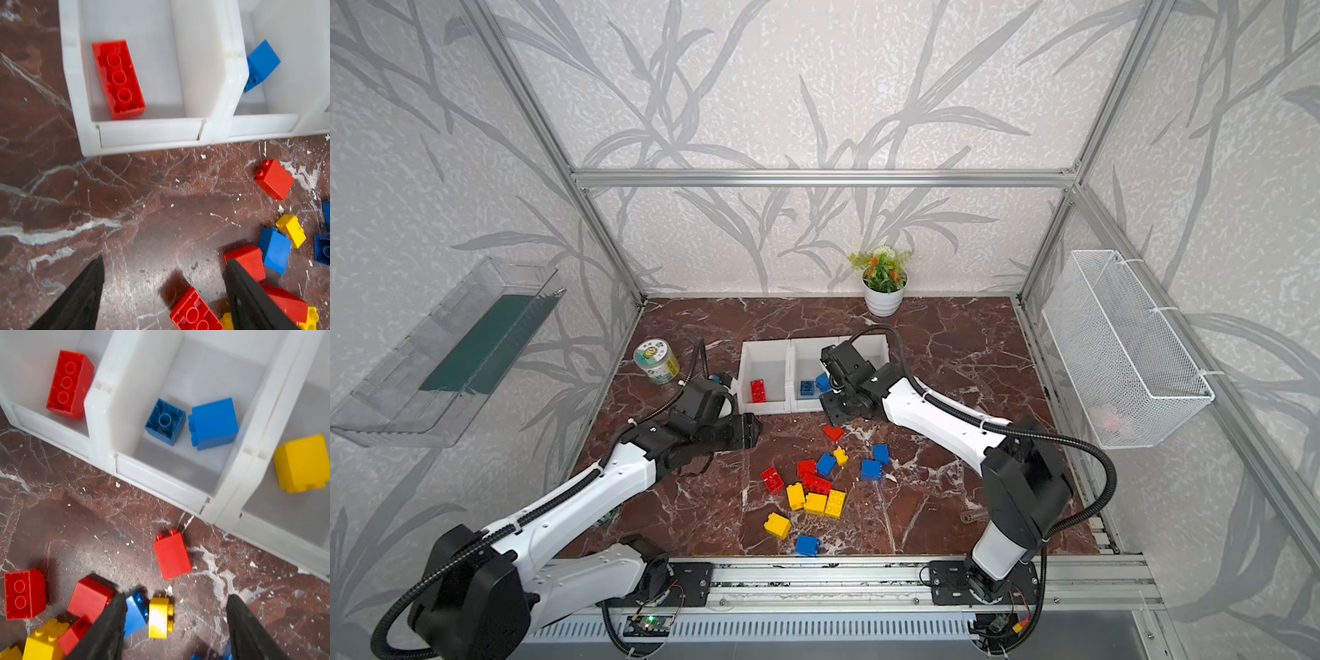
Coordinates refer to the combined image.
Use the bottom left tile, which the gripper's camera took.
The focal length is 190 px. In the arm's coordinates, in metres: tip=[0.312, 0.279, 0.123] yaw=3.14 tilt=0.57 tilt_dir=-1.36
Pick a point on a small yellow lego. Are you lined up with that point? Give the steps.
Small yellow lego: pixel (160, 617)
Where the gripper would land: (184, 557)
Offset right in the picture ≈ -0.027 m
Offset up in the picture ≈ -0.057 m
Picture right, in the arm's axes = (cos(yaw), sin(yaw)) = (cos(3.14), sin(3.14)) = (-1.000, 0.002)
Picture up, in the arm's axes = (-sin(yaw), cos(yaw)) = (-0.002, -1.000)
Move = offset right × picture right + offset up × picture up = -0.027 × (-1.000, 0.002) + (-0.057) × (-0.002, -1.000) = (0.027, 0.057) m
New position = tip + move = (0.312, 0.279) + (0.027, 0.057) = (0.339, 0.336) m
Length of the move = √(0.027² + 0.057²) = 0.063 m
Lined up (within 0.02 m)? 0.063 ≥ 0.02, so no
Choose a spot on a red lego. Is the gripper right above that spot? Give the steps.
Red lego: pixel (69, 385)
Where the gripper would land: (184, 557)
Offset right in the picture ≈ -0.129 m
Offset up in the picture ≈ 0.181 m
Picture right, in the arm's axes = (cos(yaw), sin(yaw)) = (cos(3.14), sin(3.14)) = (-1.000, 0.002)
Picture up, in the arm's axes = (-sin(yaw), cos(yaw)) = (-0.002, -1.000)
Move = offset right × picture right + offset up × picture up = -0.129 × (-1.000, 0.002) + 0.181 × (-0.002, -1.000) = (0.129, -0.181) m
New position = tip + move = (0.312, 0.279) + (0.129, -0.181) = (0.441, 0.098) m
Length of the move = √(0.129² + (-0.181)²) = 0.222 m
Lined up (within 0.02 m)? 0.222 ≥ 0.02, so no
